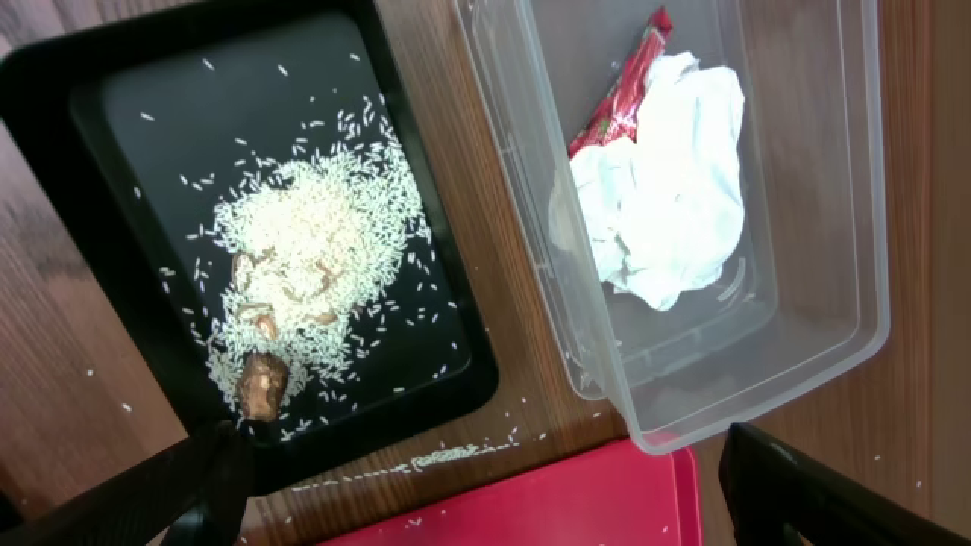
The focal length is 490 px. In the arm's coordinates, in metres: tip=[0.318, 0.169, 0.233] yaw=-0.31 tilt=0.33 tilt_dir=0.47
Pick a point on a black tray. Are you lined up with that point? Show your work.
Black tray: pixel (82, 82)
Where the gripper would land: (397, 245)
Error right in the picture ≈ -0.166 m
Error up in the picture ≈ 0.096 m
Picture right, in the arm's axes = (cos(yaw), sin(yaw)) = (cos(-0.31), sin(-0.31)) = (0.952, -0.305)
Picture up, in the arm's axes = (-sin(yaw), cos(yaw)) = (0.305, 0.952)
Move = error right * picture right + error up * picture up = -0.166 * (0.952, -0.305) + 0.096 * (0.305, 0.952) = (-0.129, 0.142) m
Target = tip + move = (0.318, 0.169) + (-0.129, 0.142) = (0.189, 0.311) m
Distance to move = sqrt((-0.129)^2 + 0.142^2) = 0.192 m
Lined up (within 0.02 m)? 0.192 >= 0.02, so no
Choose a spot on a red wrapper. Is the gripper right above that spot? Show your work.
Red wrapper: pixel (612, 123)
Where the gripper would land: (397, 245)
Error right in the picture ≈ 0.136 m
Error up in the picture ≈ 0.079 m
Picture right, in the arm's axes = (cos(yaw), sin(yaw)) = (cos(-0.31), sin(-0.31)) = (0.952, -0.305)
Picture up, in the arm's axes = (-sin(yaw), cos(yaw)) = (0.305, 0.952)
Move = error right * picture right + error up * picture up = 0.136 * (0.952, -0.305) + 0.079 * (0.305, 0.952) = (0.154, 0.034) m
Target = tip + move = (0.318, 0.169) + (0.154, 0.034) = (0.472, 0.203) m
Distance to move = sqrt(0.154^2 + 0.034^2) = 0.158 m
Lined up (within 0.02 m)? 0.158 >= 0.02, so no
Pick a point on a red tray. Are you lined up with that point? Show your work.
Red tray: pixel (612, 498)
Where the gripper would land: (397, 245)
Error right in the picture ≈ 0.175 m
Error up in the picture ≈ -0.226 m
Picture right, in the arm's axes = (cos(yaw), sin(yaw)) = (cos(-0.31), sin(-0.31)) = (0.952, -0.305)
Picture up, in the arm's axes = (-sin(yaw), cos(yaw)) = (0.305, 0.952)
Move = error right * picture right + error up * picture up = 0.175 * (0.952, -0.305) + (-0.226) * (0.305, 0.952) = (0.098, -0.269) m
Target = tip + move = (0.318, 0.169) + (0.098, -0.269) = (0.416, -0.100) m
Distance to move = sqrt(0.098^2 + (-0.269)^2) = 0.286 m
Lined up (within 0.02 m)? 0.286 >= 0.02, so no
